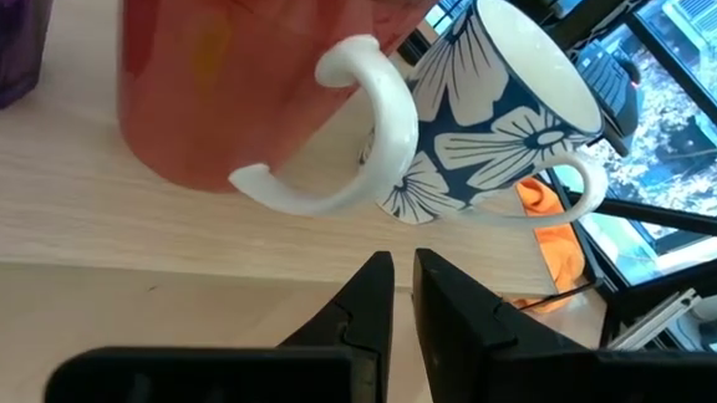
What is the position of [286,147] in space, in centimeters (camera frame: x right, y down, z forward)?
(-2.7, -2.1, 15.3)

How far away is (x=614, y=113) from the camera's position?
872 millimetres

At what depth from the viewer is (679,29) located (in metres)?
2.616

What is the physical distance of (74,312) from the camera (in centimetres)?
24.6

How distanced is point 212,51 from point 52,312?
0.728ft

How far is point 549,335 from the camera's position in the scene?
62mm

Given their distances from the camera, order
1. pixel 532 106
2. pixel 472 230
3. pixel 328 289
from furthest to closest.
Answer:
pixel 472 230
pixel 328 289
pixel 532 106

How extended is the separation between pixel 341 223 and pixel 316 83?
9.8 cm

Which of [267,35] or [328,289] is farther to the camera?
[328,289]

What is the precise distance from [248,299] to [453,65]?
0.767ft

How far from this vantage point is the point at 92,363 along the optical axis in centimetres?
3.4

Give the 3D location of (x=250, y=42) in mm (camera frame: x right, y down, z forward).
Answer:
(-29, -42, 106)

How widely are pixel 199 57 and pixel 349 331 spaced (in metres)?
0.090

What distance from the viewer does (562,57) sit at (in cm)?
19.5

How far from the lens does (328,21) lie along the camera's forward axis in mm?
101

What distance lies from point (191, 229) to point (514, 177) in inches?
5.53

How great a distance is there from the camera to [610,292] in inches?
24.46

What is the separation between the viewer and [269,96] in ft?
0.403

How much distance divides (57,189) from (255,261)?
76 mm

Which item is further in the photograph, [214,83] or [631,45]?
[631,45]

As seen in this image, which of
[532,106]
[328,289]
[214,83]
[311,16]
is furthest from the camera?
[328,289]

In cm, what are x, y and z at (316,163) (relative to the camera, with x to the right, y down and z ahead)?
(-2.2, -2.0, 21.7)
